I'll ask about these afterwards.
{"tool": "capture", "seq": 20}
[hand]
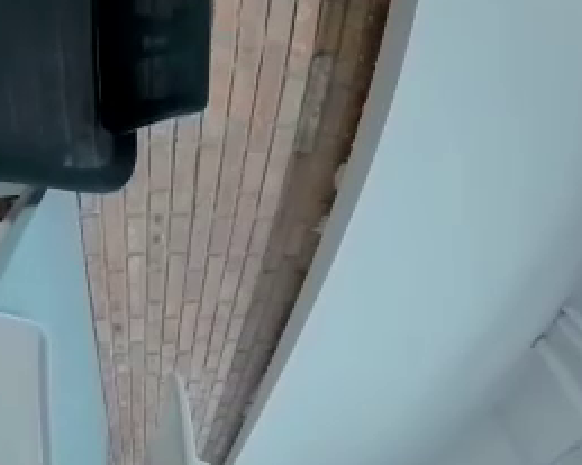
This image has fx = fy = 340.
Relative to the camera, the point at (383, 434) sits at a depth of 1.78 m.
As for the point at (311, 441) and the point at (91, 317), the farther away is the point at (311, 441).
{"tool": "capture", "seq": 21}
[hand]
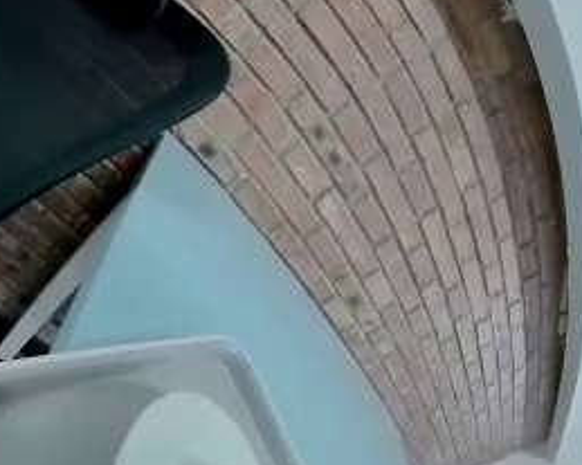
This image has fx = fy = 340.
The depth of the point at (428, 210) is 0.85 m.
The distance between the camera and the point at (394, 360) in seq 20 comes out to 1.37 m.
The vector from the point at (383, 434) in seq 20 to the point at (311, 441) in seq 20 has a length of 0.46 m.
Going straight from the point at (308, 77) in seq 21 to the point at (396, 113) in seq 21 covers 0.19 m.
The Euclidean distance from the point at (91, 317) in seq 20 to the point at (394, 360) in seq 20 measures 1.16 m.
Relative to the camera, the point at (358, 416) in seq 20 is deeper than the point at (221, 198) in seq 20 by 0.62 m.
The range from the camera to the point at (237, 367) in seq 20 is 1.31 m.
